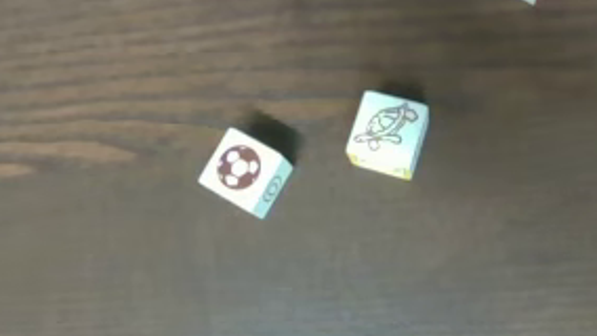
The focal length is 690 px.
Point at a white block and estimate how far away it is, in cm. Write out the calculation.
Pixel: (246, 173)
Endpoints: (215, 154), (280, 192)
Size in the image = √((280 - 215)² + (192 - 154)²) = 75 px
True size ≈ 3.6 cm
Distance = focal length · true size / size in the image = 690 · 3.6 / 75 = 33.1 cm
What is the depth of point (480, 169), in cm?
32.0
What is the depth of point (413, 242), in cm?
32.1
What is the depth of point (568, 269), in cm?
30.2
